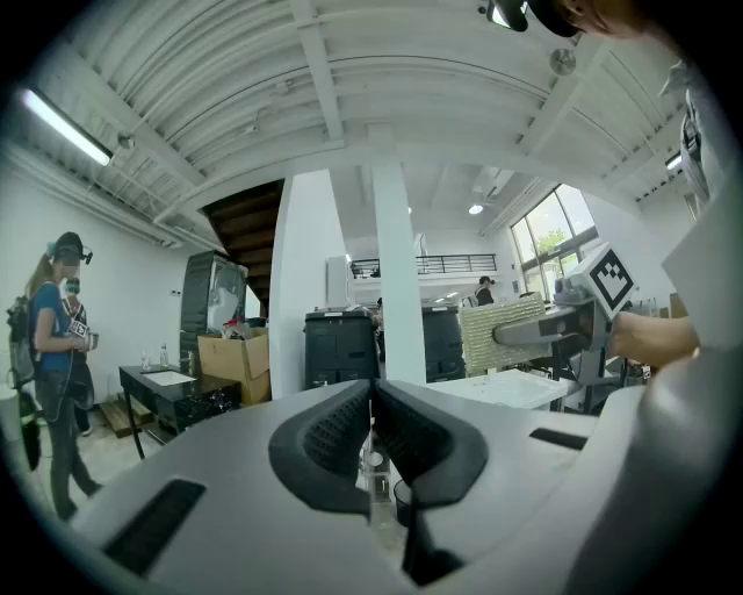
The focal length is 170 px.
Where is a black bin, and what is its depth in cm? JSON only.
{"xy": [339, 339], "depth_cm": 130.3}
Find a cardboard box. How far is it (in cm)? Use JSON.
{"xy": [225, 358], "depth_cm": 99.5}
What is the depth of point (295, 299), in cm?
155.9
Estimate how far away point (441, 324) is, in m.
1.45
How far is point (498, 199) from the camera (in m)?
5.01
